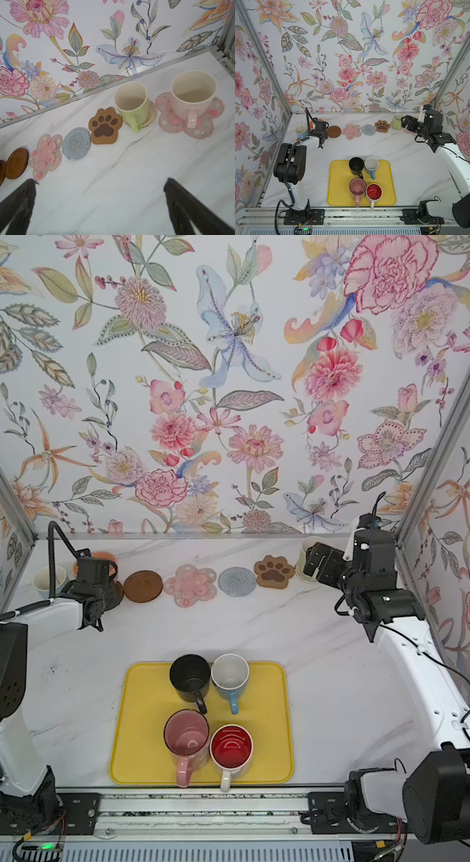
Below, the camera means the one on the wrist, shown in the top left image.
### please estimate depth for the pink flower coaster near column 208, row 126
0.315 metres

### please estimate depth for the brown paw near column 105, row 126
0.428 metres

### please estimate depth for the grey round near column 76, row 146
0.437 metres

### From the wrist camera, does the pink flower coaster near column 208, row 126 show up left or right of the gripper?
Right

